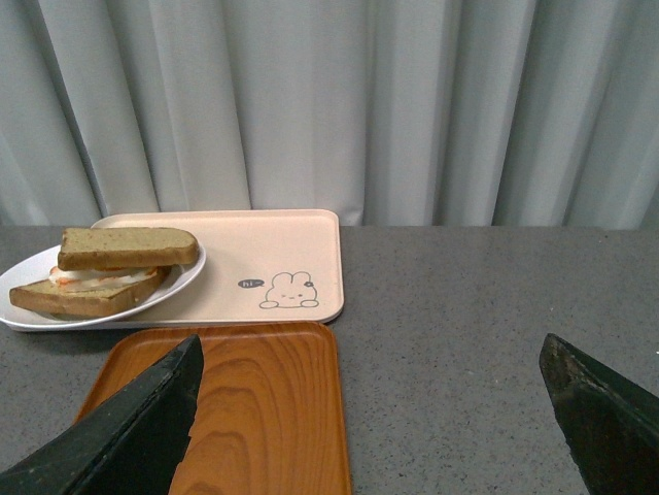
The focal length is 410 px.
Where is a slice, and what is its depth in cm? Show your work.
Position in the image: (122, 246)
Endpoints: (61, 249), (197, 247)
Span in pixels = sqrt((197 - 61)^2 + (249 - 247)^2) = 136 px
Physical span: about 14.5 cm
Depth = focal length * physical span / span in pixels = 410 * 14.5 / 136 = 43.7 cm
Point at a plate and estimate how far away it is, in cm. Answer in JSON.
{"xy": [31, 270], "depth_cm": 48.9}
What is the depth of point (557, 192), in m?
0.631
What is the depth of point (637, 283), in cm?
51.0
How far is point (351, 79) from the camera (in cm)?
54.3
